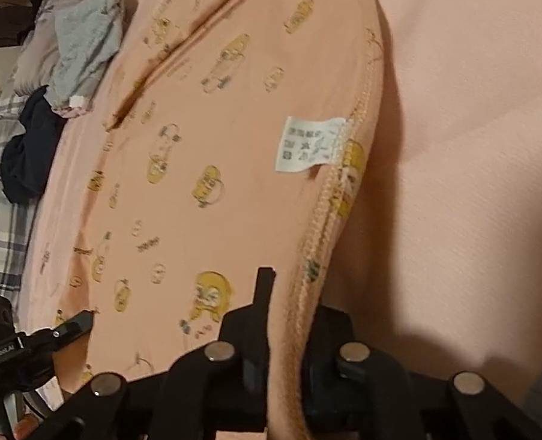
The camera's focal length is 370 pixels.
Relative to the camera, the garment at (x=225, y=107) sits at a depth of 0.213 m.
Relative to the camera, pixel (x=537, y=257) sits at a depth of 0.078 m.
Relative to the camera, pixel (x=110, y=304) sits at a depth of 0.271 m.
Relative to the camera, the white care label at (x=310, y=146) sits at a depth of 0.146 m.
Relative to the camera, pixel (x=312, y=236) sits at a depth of 0.102 m.
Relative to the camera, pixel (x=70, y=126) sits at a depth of 0.726 m.
